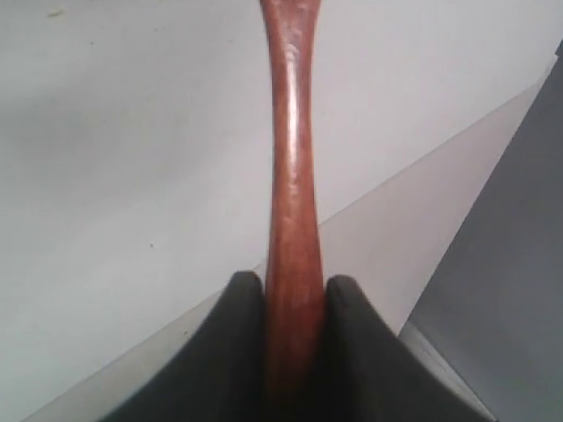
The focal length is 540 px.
In this image, the depth of the point at (493,375) is roughly 39.2 inches.
From the viewpoint of this photo, the spoon seen at (288,117) is 4.4 inches away.
From the lens, the point at (351,66) is about 14.0 inches away.
The point at (186,124) is at a depth of 11.5 inches.
The depth of the point at (250,118) is 12.8 inches.
